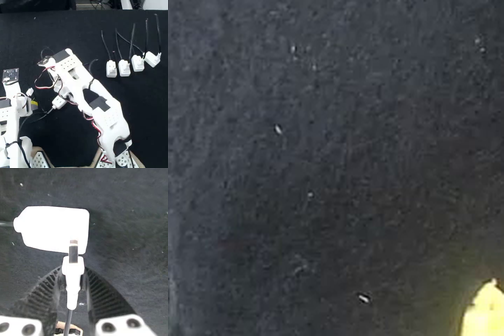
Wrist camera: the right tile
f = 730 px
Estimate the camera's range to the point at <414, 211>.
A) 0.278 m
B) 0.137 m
B
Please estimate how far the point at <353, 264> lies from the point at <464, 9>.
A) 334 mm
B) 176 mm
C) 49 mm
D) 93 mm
C
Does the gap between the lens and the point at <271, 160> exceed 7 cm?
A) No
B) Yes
B
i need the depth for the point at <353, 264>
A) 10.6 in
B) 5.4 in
B
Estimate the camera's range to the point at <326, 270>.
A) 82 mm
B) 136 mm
B
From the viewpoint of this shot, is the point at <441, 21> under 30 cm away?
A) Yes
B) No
A
